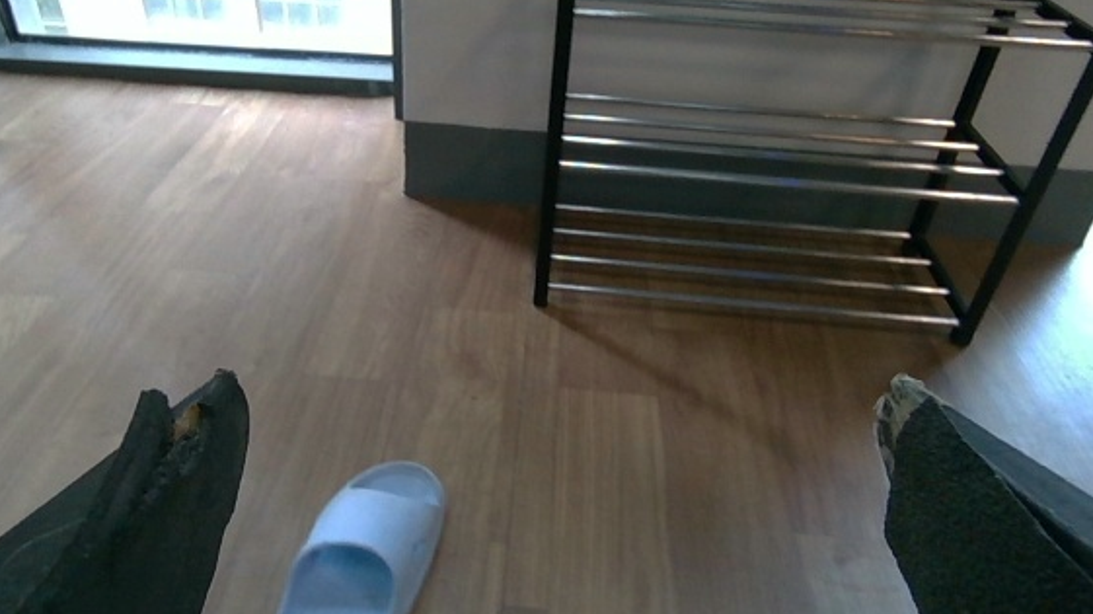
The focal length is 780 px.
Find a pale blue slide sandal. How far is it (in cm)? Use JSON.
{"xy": [359, 570], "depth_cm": 58.6}
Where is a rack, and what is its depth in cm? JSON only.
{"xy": [684, 268], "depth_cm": 92.2}
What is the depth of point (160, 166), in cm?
114.3
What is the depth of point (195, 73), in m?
1.393
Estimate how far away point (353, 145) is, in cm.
121.0
